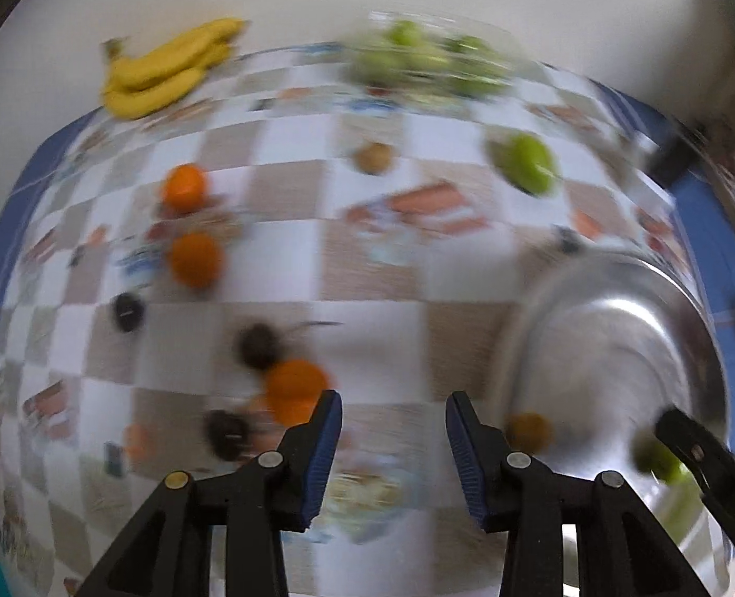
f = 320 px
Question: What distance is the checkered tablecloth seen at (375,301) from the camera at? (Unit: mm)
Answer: 199 mm

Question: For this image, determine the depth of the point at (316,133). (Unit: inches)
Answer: 10 in

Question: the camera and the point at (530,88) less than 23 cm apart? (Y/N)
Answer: N

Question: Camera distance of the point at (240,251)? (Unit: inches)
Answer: 8 in

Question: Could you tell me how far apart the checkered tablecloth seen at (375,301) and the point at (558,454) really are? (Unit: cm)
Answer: 15 cm

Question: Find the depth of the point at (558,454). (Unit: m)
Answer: 0.16 m

